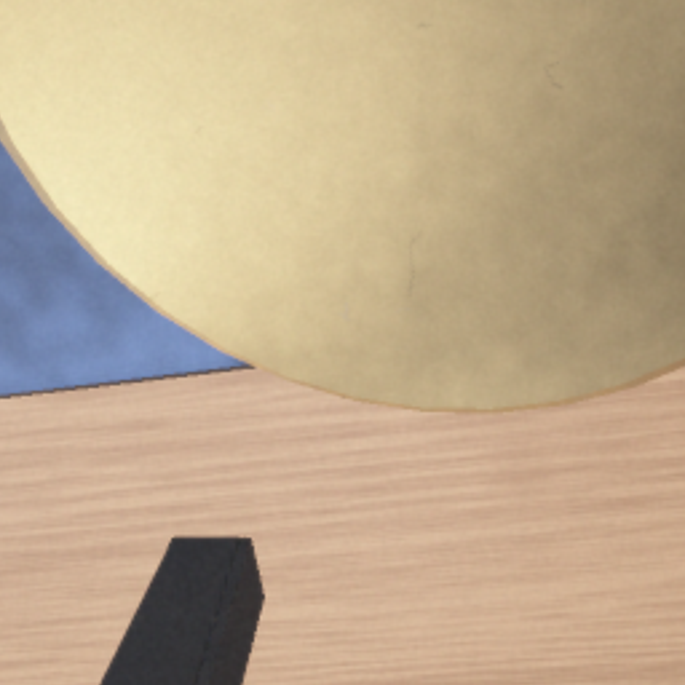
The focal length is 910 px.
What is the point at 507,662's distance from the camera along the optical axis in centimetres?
16.8

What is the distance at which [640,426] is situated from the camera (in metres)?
0.131

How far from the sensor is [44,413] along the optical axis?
0.150 metres

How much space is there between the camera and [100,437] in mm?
151

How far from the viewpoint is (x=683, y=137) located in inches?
2.75
